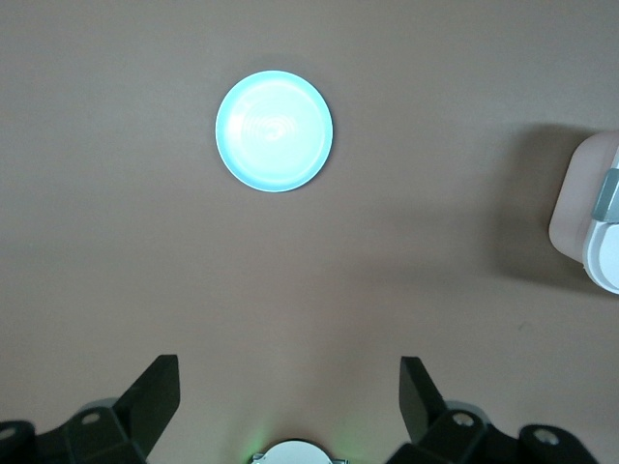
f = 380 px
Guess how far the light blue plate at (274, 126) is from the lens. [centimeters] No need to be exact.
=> The depth is 60 cm.
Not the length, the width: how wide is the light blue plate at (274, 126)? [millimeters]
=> I'd say 184 mm.
